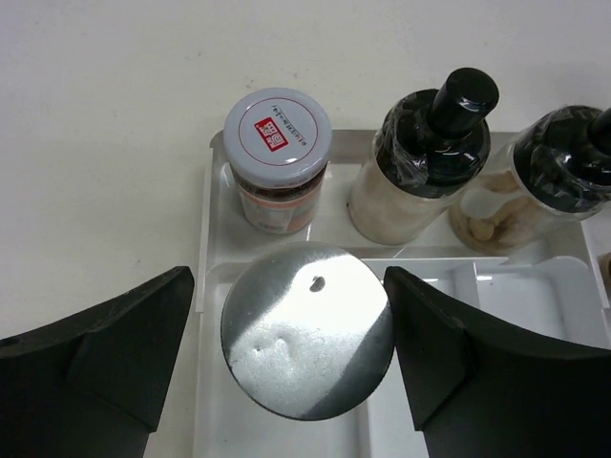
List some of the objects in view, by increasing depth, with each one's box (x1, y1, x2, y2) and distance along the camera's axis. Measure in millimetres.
1. black cap bottle: [348, 68, 499, 244], 187 mm
2. glass jar: [450, 106, 611, 255], 196 mm
3. glass jar: [223, 88, 332, 234], 207 mm
4. white plastic tray: [194, 131, 611, 458], 283 mm

